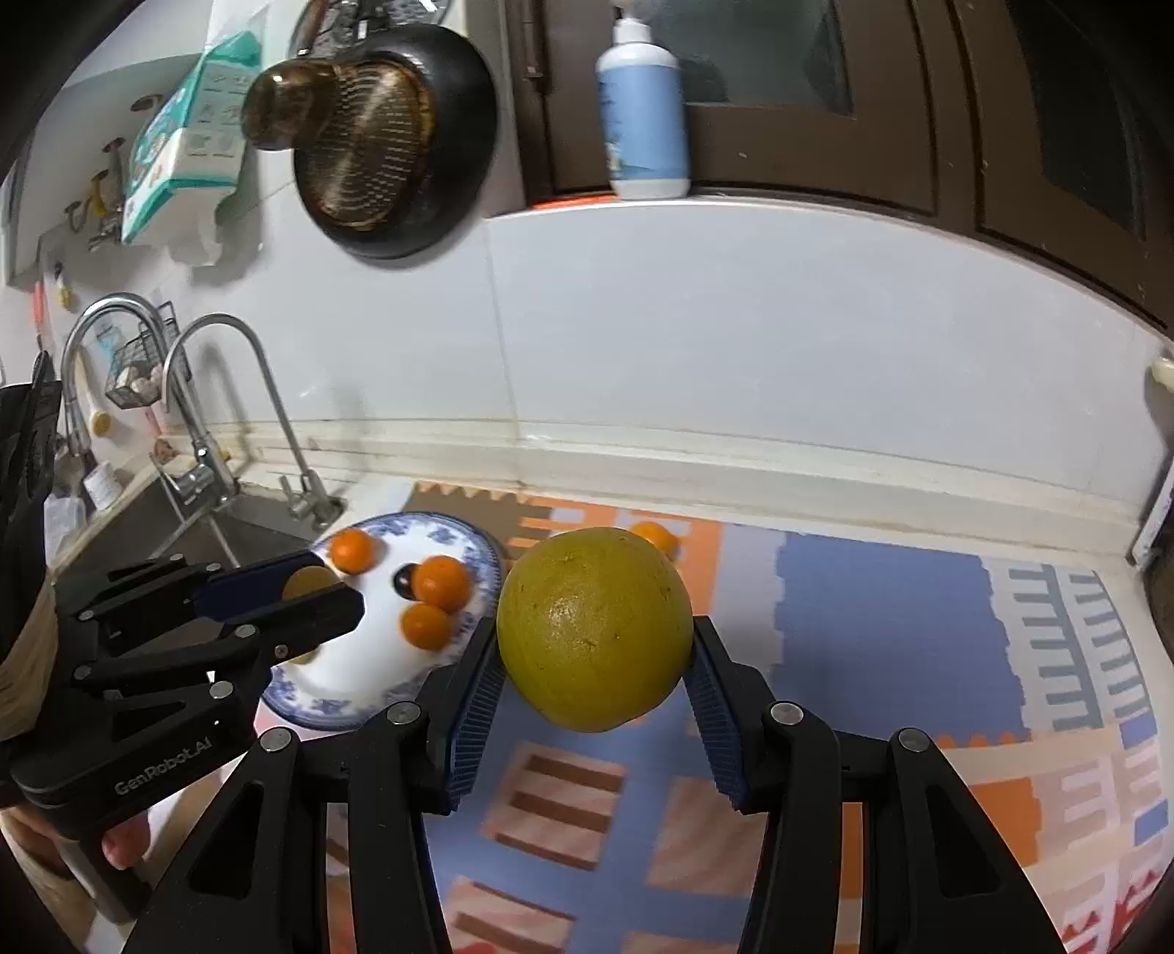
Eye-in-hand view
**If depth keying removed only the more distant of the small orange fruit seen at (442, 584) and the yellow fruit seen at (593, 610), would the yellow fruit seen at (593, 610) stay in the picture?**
yes

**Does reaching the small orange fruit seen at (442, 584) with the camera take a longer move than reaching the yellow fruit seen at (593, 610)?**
yes

